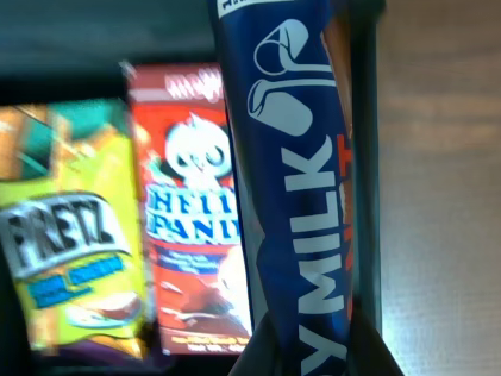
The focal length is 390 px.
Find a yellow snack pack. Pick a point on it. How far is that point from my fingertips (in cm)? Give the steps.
Where the fingertips would meet: at (308, 340), depth ≈ 9.5 cm
Yellow snack pack: at (52, 148), depth ≈ 18.3 cm
Forward = object depth - fingertip depth = 18.3 - 9.5 = 8.8 cm
Right of the fingertips ≈ -12.2 cm
Down from the fingertips ≈ -5.9 cm
Distance = sqrt(forward^2 + right^2 + down^2) = sqrt(8.8^2 + (-12.2)^2 + (-5.9)^2) = 16.2 cm
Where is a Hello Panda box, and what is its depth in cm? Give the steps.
Position in the image: (192, 236)
Edge pixels: (172, 66), (206, 354)
Span in pixels = sqrt((206 - 172)^2 + (354 - 66)^2) = 290 px
Physical span ≈ 13.7 cm
Depth = focal length * physical span / span in pixels = 390 * 13.7 / 290 = 18.4 cm
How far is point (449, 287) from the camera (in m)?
0.231
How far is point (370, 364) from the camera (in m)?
0.063
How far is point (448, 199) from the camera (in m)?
0.218
